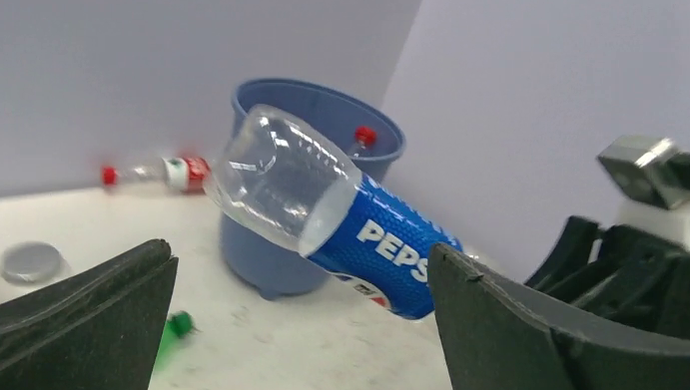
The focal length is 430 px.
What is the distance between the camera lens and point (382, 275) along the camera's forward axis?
0.22 m

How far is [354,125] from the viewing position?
2.285 ft

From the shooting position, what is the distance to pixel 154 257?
12.6cm

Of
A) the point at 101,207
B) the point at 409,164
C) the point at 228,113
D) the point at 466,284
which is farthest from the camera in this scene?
the point at 409,164

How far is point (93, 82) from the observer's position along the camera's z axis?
2.075 feet

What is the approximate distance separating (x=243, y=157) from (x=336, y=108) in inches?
20.46

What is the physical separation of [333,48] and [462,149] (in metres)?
0.35

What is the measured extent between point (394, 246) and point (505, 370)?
13.2 cm

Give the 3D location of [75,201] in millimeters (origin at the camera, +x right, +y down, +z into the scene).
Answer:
(-446, 11, 679)

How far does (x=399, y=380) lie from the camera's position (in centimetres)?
60.4

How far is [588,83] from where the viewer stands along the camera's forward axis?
77.0 cm

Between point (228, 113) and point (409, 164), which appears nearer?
point (228, 113)

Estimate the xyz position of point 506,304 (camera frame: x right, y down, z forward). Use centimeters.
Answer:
(3.3, 2.3, 9.2)

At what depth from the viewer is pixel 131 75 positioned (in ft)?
2.18

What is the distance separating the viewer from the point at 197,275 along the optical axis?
0.64 meters

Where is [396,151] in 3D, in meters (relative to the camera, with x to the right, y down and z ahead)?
(0.068, -0.058, 0.583)

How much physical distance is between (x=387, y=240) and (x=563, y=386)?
15.1cm

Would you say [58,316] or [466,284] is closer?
[58,316]

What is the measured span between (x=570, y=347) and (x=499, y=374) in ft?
0.09

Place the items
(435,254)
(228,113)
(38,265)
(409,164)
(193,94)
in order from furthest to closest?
(409,164)
(228,113)
(193,94)
(38,265)
(435,254)

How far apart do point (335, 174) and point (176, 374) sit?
1.372 feet

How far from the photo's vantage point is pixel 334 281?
729 mm

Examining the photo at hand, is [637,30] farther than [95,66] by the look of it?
Yes
